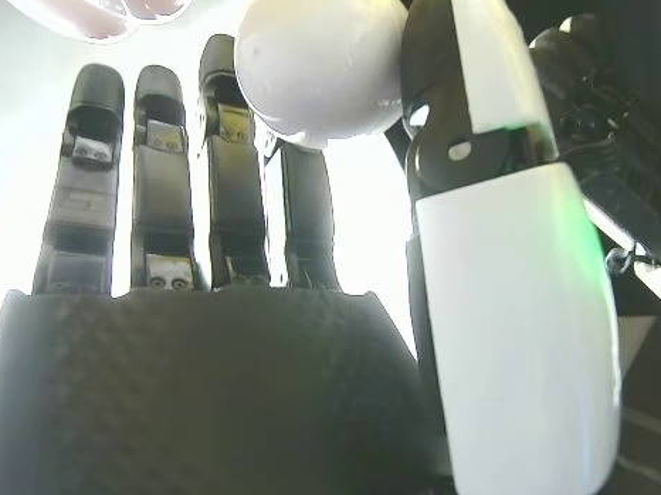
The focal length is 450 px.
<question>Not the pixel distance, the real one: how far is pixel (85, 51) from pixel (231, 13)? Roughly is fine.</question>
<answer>11 cm</answer>
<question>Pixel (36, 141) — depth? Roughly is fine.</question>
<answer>29 cm</answer>
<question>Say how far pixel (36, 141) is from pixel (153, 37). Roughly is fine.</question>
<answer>11 cm</answer>
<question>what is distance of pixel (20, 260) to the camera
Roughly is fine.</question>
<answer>29 cm</answer>
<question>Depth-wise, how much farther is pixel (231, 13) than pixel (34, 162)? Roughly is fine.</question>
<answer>5 cm</answer>
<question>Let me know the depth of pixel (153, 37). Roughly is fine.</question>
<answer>32 cm</answer>
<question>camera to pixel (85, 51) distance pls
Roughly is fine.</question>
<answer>29 cm</answer>
